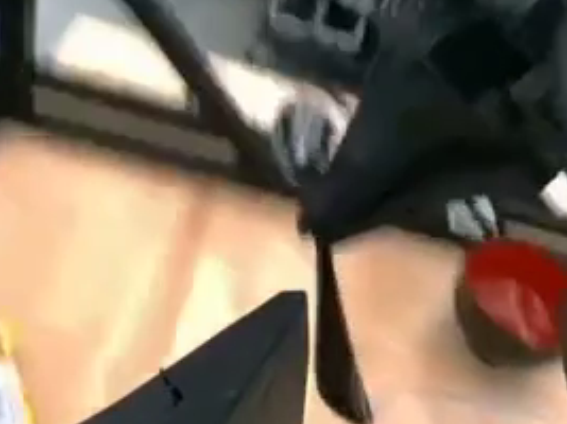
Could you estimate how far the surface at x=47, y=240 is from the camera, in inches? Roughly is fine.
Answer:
It's roughly 21in from the lens.
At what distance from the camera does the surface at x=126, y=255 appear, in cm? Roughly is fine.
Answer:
53cm.
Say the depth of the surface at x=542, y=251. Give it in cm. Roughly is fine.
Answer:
The surface at x=542, y=251 sits about 55cm away.
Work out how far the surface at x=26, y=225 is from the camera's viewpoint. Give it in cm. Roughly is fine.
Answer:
About 53cm.
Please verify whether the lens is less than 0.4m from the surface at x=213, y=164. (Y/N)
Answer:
N
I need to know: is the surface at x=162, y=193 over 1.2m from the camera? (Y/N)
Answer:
N
